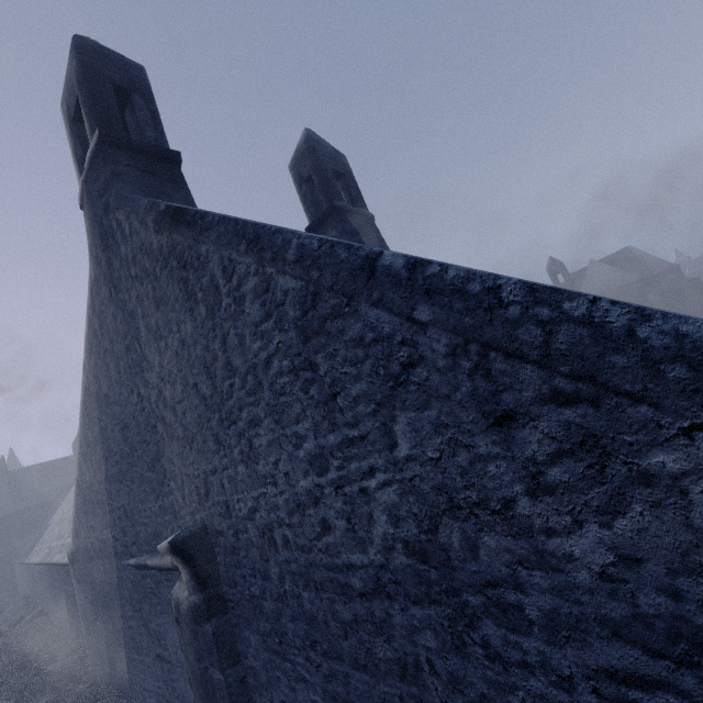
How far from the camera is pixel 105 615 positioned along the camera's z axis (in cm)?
753

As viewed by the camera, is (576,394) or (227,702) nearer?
(576,394)

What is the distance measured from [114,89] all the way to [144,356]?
5.45 m

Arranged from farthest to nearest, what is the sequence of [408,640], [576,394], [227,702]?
[227,702]
[408,640]
[576,394]

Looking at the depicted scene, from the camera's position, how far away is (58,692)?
27.7 ft

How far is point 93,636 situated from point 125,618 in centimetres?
269

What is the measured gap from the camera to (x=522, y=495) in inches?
61.0

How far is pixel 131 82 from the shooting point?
686 cm

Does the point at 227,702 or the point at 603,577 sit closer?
the point at 603,577

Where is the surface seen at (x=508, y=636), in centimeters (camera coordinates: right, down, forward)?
(75, 136, 168)

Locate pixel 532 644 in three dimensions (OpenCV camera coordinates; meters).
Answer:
(0.82, 1.34, 1.60)

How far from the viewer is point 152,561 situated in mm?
5508

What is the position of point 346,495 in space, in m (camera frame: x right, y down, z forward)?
(-0.03, 0.98, 2.38)

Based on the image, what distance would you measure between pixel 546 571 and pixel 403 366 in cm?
111

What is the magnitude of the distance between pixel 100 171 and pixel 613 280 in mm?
49407

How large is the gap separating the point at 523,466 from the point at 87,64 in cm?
926

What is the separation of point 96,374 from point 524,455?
7.80 meters

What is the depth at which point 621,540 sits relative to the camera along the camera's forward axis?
51.7 inches

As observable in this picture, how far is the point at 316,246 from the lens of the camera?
7.90ft

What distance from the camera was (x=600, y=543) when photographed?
53.6 inches

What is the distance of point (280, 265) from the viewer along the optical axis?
102 inches

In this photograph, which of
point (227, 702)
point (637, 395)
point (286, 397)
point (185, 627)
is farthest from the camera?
point (185, 627)

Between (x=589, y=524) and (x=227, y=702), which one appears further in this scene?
(x=227, y=702)
